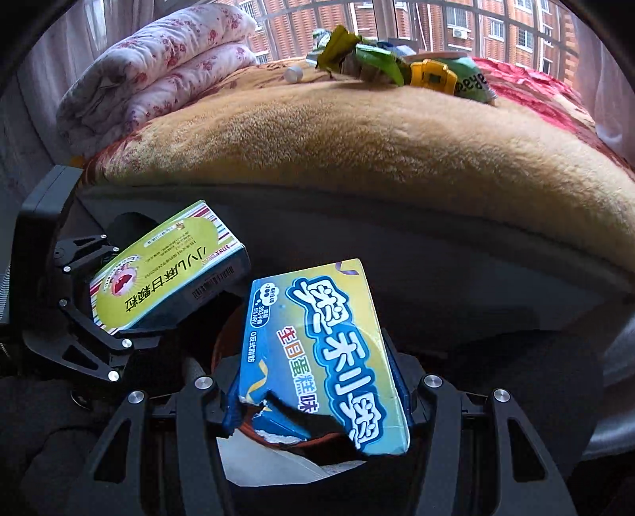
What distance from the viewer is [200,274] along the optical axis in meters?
0.157

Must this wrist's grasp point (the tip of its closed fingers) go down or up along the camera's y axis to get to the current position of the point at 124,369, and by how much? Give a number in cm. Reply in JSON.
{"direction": "down", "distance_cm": 2.3}

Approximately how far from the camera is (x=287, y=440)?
68mm

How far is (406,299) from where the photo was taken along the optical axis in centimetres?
30.1

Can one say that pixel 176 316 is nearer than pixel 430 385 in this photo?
No

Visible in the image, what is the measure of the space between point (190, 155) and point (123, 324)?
0.169m

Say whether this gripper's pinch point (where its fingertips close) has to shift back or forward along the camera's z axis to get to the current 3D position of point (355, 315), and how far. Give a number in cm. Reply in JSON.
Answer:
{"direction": "back", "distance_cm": 3.5}

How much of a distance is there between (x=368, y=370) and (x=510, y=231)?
0.134m

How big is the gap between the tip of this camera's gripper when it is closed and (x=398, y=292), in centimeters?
19.3

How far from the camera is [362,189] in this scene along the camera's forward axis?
5.99 inches

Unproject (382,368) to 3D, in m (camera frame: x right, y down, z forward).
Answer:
(0.021, 0.032, 0.077)

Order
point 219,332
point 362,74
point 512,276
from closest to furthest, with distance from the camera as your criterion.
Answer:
point 362,74 → point 512,276 → point 219,332

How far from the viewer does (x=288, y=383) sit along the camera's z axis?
3.10 inches

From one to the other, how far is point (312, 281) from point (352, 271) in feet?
0.060

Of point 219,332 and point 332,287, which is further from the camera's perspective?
point 219,332

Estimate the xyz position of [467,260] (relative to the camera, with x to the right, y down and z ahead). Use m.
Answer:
(0.135, -0.014, 0.194)

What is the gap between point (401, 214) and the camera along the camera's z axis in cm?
16.8

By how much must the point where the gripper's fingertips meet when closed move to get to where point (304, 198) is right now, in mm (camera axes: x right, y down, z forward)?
(-13, -99, 61)

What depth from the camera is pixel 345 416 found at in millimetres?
68

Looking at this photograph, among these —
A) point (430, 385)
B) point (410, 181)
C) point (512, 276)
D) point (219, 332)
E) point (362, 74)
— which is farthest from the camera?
point (219, 332)

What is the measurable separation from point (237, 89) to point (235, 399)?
52.9 cm

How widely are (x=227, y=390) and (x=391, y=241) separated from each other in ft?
0.608

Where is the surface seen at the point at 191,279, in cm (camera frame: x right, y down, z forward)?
(-8.9, 0.3, 15.3)

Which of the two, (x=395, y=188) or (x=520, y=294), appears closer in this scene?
(x=395, y=188)

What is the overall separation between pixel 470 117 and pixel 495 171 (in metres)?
0.050

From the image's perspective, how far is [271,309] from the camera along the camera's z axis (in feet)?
0.339

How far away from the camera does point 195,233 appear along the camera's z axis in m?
0.180
